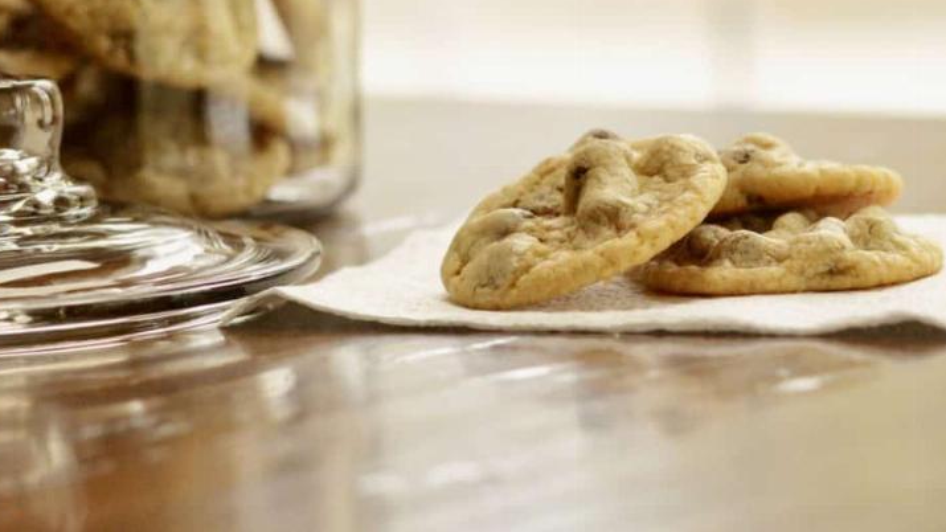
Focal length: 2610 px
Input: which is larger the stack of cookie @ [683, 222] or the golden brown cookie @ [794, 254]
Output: The stack of cookie is larger.
